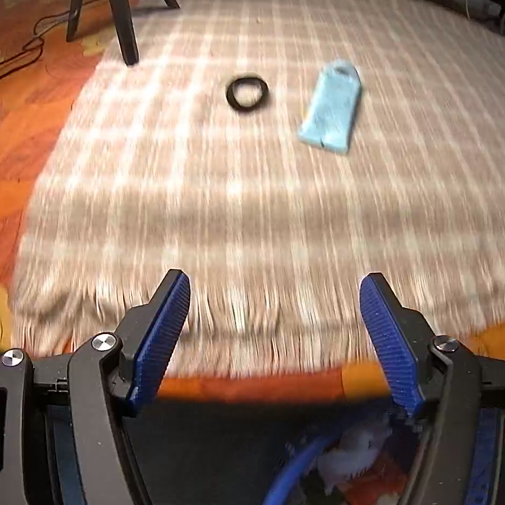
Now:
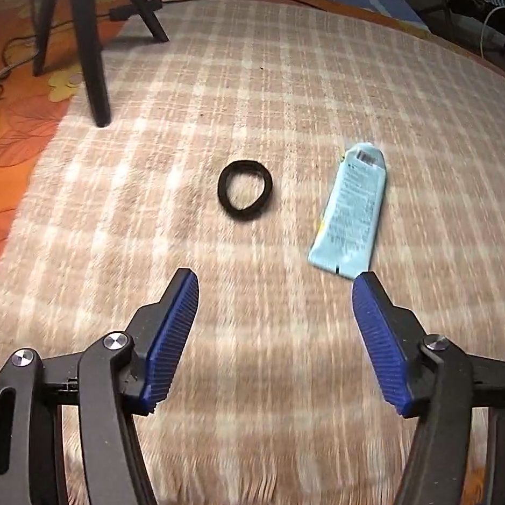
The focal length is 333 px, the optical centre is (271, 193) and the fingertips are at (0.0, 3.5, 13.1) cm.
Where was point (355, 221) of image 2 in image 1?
[334, 113]
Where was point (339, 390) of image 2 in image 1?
[329, 230]
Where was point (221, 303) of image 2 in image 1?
[230, 164]
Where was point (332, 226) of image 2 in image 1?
[316, 116]
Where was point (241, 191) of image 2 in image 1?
[243, 94]
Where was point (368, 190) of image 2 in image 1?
[345, 93]
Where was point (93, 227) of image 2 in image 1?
[128, 125]
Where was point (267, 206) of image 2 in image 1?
[264, 103]
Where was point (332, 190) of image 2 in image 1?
[315, 93]
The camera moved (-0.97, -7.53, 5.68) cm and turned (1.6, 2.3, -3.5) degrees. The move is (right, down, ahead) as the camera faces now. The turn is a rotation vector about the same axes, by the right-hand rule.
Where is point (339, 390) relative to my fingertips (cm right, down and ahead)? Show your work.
In image 1: (329, 230)
Lens distortion: too large to triangulate
Depth by eye ≈ 15.4 cm
Right of the camera ≈ 3.7 cm
Down from the camera ≈ 10.7 cm
From the fingertips = (right, down, depth) - fingertips = (3.7, 10.7, 15.4) - (0.0, 3.5, 13.1) = (3.7, 7.2, 2.3) cm
Would closing now pinch that exact spot? no
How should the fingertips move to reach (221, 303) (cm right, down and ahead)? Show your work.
In image 1: (230, 164)
Lens distortion: small
With the camera's turn undone = (230, 164) rotated by (-1.6, -2.3, 3.5) degrees = (218, 170)
Parallax in y = 170 - 303 = -133 px
Pixels from centre = 170 - 193 = -23 px
Depth = (focal length × move down - pixels from centre × move ahead) / parallax = (333 × (-7.53) - (-23) × 5.68) / (-133) = (-2507.49 - (-130.64)) / (-133) = -2376.85 / (-133) = 17.9 cm
Right of the camera ≈ -2.8 cm
Down from the camera ≈ 6.2 cm
From the fingertips = (right, down, depth) - fingertips = (-2.8, 6.2, 17.9) - (0.0, 3.5, 13.1) = (-2.8, 2.7, 4.8) cm
Would closing now pinch that exact spot? no
